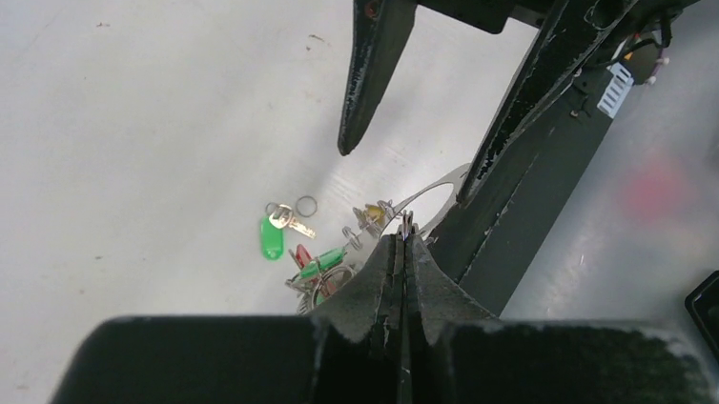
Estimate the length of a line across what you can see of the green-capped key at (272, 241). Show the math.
Actual size ≈ 3.7 cm
Opposite edges: (272, 225), (272, 260)
Size in the image = 260 − 225 = 35 px
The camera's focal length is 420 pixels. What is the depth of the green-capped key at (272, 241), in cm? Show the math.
Depth = focal length × actual size / size in the image = 420 × 3.7 / 35 = 44.4 cm
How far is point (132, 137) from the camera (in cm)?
42.1
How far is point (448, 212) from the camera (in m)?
0.49
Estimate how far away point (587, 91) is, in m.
0.54
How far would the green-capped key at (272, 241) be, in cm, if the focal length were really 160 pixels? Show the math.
Depth = focal length × actual size / size in the image = 160 × 3.7 / 35 = 16.9 cm
